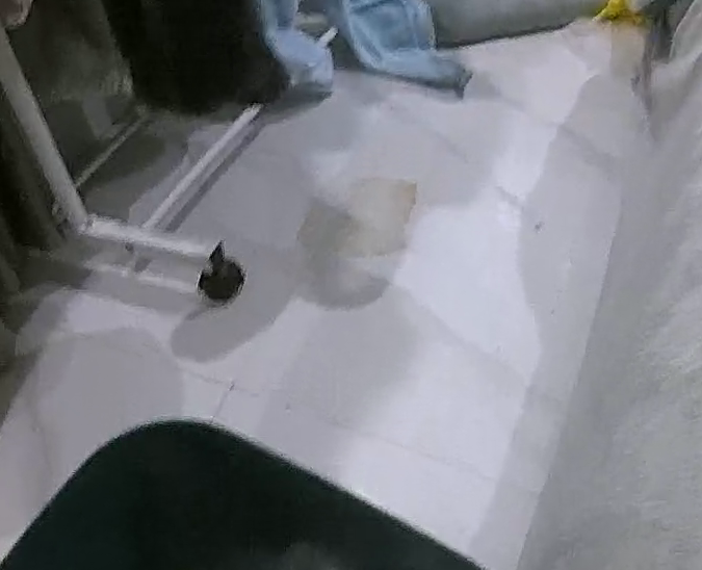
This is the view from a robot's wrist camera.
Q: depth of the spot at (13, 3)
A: 50.4 cm.
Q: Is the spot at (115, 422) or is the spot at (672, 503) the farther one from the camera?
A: The spot at (115, 422).
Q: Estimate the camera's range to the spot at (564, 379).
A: 62.1 cm.
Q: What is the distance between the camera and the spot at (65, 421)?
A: 62.2 cm.
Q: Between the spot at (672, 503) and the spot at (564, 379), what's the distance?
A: 48.6 cm.
